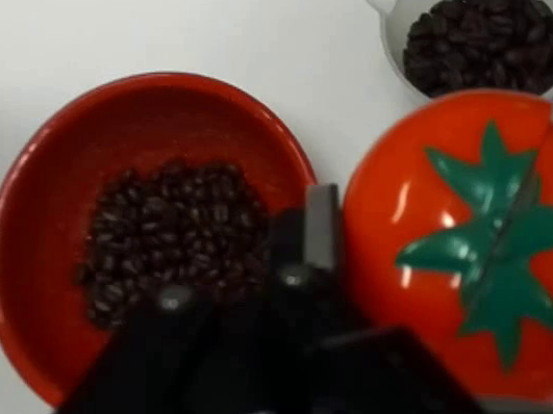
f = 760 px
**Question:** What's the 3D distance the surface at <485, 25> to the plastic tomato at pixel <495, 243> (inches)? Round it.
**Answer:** 9in

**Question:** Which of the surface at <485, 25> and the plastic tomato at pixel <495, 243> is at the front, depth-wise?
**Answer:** the plastic tomato at pixel <495, 243>

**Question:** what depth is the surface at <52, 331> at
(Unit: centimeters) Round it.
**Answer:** 38cm

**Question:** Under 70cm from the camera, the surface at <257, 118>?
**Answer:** yes

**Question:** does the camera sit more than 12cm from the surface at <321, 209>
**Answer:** yes

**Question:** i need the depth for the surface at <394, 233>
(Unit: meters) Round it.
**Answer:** 0.14m

